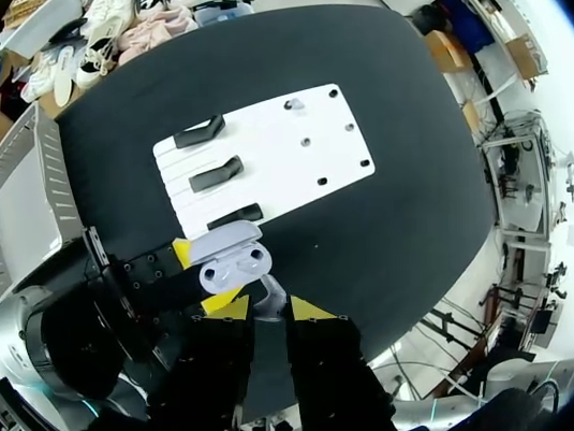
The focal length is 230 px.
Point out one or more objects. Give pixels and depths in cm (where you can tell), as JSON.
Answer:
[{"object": "small pale earbud", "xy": [268, 292]}, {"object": "case", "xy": [235, 262], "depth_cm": 14.1}]

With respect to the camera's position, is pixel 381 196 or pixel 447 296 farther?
pixel 447 296

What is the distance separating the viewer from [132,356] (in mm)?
118

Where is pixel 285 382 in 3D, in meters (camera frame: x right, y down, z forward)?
(0.004, 0.303, 0.332)

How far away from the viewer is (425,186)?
1.252 feet

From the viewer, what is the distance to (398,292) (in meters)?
0.378

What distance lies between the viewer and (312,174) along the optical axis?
316mm

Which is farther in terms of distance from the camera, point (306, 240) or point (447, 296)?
point (447, 296)

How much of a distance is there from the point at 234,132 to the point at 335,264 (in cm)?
24.4

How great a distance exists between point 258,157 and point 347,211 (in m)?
0.155

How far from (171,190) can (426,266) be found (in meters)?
0.477

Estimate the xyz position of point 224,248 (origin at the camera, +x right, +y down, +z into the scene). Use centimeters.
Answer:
(-3.9, 2.1, 13.7)

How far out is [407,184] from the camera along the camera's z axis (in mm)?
368

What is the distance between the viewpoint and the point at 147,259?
0.130 metres

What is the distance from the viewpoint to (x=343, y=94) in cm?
33.2

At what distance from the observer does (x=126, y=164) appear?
26.0 cm

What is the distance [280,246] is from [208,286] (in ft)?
0.606

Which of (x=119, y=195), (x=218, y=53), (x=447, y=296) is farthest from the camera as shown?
(x=447, y=296)
